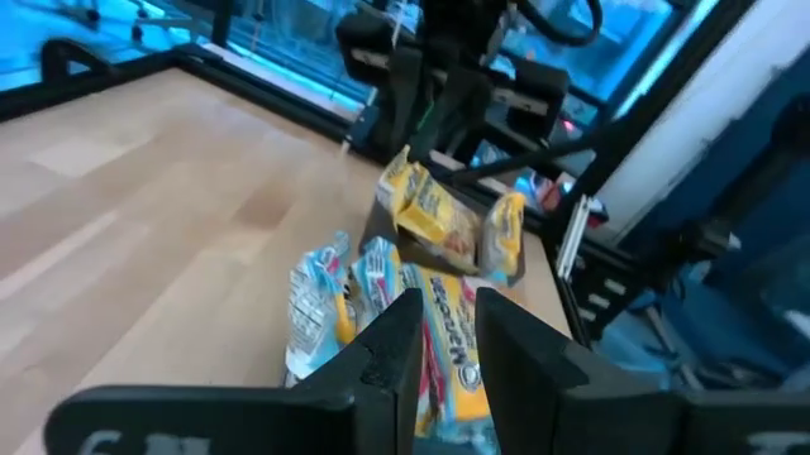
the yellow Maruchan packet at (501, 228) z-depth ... 19.5 in.
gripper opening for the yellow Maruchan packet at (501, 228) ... 1.8 in.
